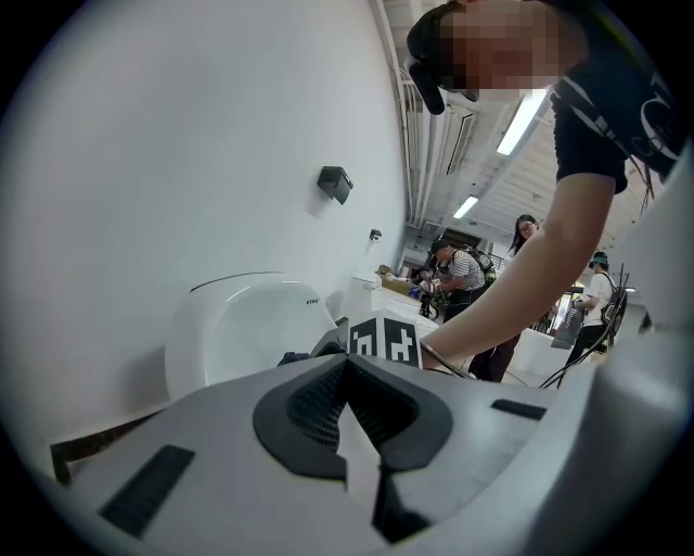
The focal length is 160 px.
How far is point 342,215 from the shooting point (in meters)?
1.075

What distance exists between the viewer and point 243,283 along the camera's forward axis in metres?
0.239

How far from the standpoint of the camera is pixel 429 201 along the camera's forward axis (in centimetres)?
386.1

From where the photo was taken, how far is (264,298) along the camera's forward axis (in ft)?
0.902

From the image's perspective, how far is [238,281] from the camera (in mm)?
237

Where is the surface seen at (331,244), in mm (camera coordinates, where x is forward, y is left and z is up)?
(1063, 113, 208)

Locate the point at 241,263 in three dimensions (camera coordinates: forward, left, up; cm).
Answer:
(51.3, 37.5, 4.6)

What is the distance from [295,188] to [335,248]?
0.558 metres

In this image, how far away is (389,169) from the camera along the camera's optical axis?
1.765 metres

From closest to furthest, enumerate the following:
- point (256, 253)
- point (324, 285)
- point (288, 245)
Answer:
point (256, 253)
point (288, 245)
point (324, 285)

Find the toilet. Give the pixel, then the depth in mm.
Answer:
(239, 325), 215 mm

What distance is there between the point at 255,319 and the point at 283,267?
49.7cm

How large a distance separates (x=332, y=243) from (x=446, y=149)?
2.604m

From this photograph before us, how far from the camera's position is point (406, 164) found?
8.013 ft

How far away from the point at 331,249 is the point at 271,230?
528 millimetres

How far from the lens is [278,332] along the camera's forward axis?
1.035 feet

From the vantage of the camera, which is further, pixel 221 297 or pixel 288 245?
pixel 288 245

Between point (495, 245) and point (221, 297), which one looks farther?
point (495, 245)
